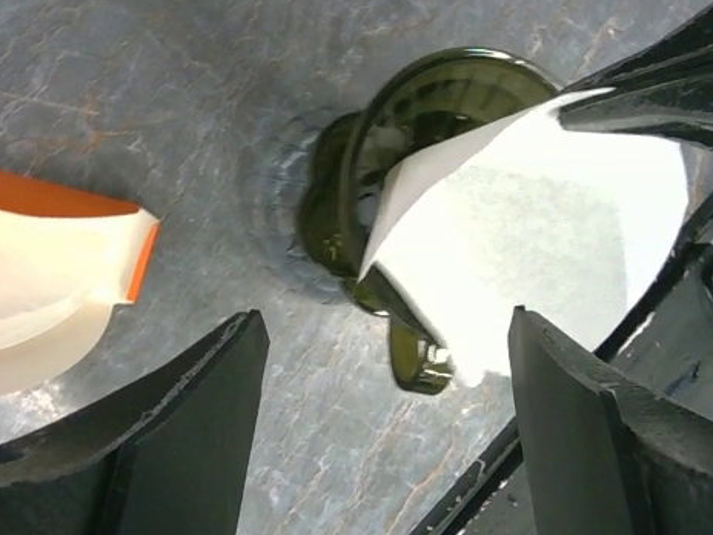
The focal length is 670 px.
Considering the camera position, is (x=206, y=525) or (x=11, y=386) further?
(x=11, y=386)

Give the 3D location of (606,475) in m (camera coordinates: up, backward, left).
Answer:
(-0.026, -0.083, -0.032)

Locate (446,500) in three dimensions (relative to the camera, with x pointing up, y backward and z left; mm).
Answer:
(-150, -430, -58)

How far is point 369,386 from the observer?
405 millimetres

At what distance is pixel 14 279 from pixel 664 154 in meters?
0.251

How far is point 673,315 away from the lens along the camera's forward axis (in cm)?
48.9

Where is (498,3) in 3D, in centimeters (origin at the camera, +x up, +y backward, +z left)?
(17.2, -42.1, -9.3)

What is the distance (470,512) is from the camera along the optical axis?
1.434 ft

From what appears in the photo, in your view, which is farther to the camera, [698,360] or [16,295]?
[698,360]

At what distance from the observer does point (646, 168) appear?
0.673 feet

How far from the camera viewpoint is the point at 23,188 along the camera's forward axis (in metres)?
0.296

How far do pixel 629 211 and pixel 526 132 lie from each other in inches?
1.90

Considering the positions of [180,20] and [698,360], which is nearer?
[180,20]

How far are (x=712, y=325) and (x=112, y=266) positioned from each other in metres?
0.432

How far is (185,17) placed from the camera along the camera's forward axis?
35.3 centimetres

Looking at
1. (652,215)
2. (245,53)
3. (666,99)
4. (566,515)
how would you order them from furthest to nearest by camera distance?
1. (245,53)
2. (652,215)
3. (666,99)
4. (566,515)

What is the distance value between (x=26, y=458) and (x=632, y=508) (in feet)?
0.218

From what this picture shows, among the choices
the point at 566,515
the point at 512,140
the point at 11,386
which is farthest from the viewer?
the point at 11,386

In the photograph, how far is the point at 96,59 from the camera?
1.111ft

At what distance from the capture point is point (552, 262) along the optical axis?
0.211 m

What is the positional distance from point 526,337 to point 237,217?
10.32 inches

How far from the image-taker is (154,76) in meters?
0.349

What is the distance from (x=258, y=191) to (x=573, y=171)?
8.30 inches
